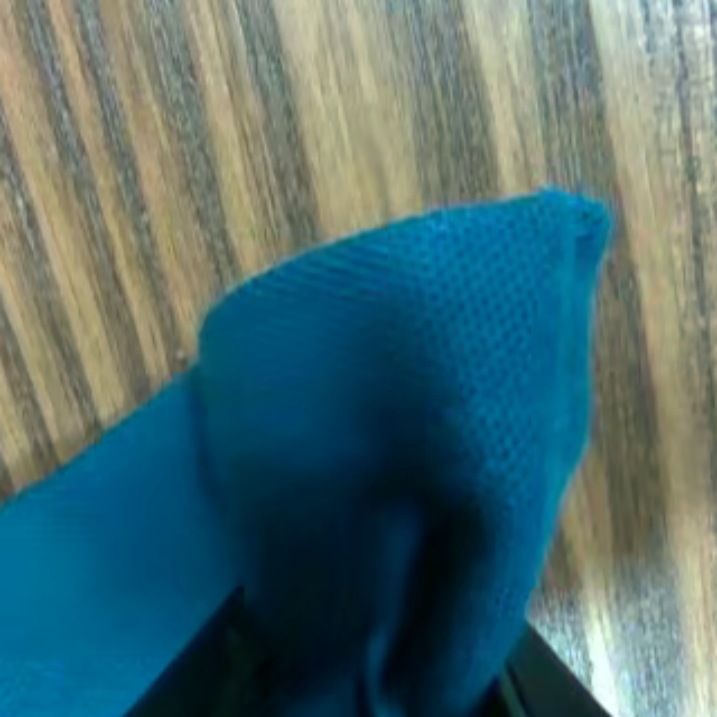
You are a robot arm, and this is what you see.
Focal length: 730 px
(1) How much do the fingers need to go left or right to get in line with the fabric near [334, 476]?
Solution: 0.5 centimeters left.
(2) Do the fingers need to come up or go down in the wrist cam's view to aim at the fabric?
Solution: Up.
